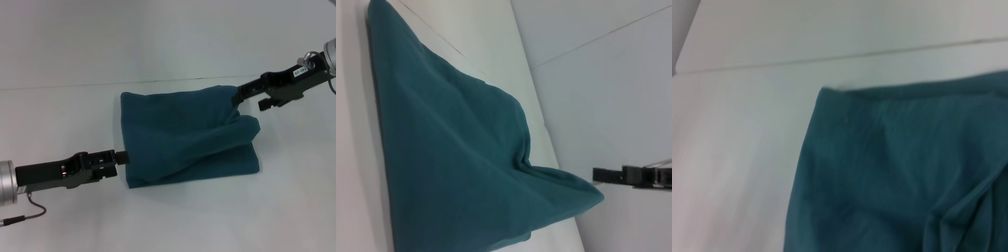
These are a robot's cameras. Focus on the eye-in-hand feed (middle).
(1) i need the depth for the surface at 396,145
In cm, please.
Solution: Approximately 26.7 cm.
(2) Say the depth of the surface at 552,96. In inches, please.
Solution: Approximately 36.0 in.
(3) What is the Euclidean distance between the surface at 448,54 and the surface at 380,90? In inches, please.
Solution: Approximately 7.3 in.
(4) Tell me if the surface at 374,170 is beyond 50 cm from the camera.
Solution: No.
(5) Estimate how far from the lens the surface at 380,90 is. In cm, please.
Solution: Approximately 28.1 cm.
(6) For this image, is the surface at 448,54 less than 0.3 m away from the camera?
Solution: No.
